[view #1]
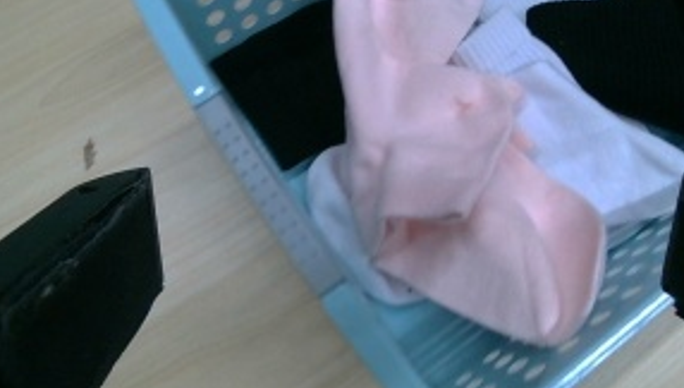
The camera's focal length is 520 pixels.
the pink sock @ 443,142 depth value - 0.215m.
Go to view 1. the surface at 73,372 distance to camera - 0.070m.
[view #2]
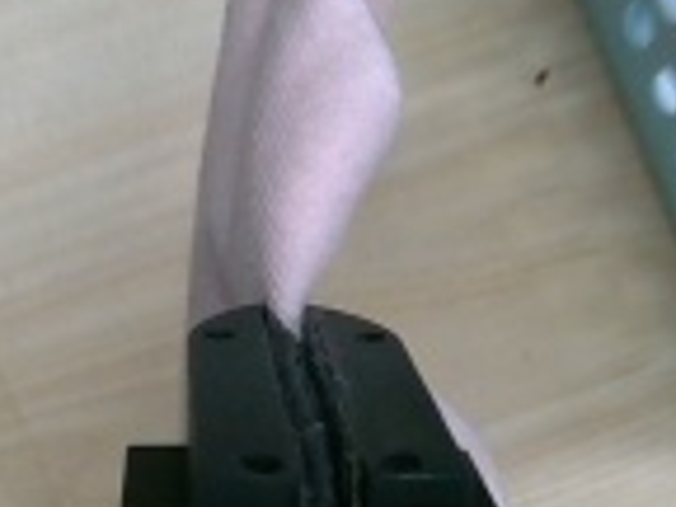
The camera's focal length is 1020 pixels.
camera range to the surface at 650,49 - 0.223m.
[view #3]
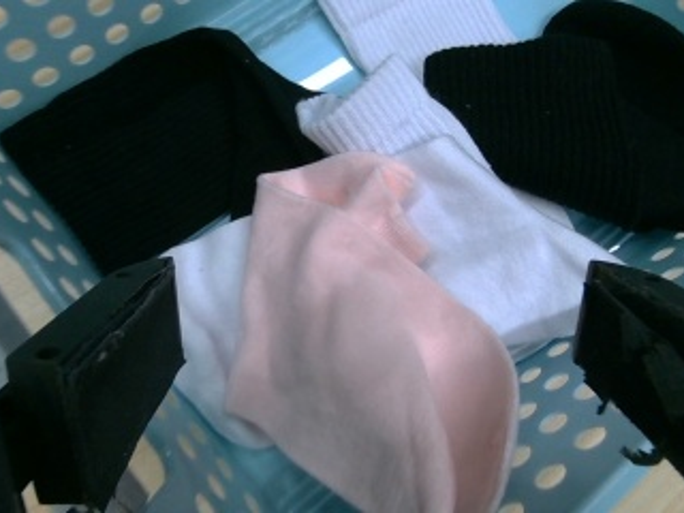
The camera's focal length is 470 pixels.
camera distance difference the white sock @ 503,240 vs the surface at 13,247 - 0.033m.
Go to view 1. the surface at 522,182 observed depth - 0.218m.
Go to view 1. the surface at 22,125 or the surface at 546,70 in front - The surface at 546,70.
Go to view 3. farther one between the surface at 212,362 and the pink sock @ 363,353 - The surface at 212,362.
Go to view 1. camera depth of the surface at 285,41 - 0.270m.
